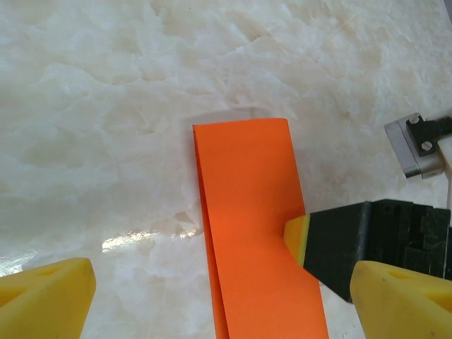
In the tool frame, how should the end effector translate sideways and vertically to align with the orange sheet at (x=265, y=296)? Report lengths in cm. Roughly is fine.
3cm right and 11cm down
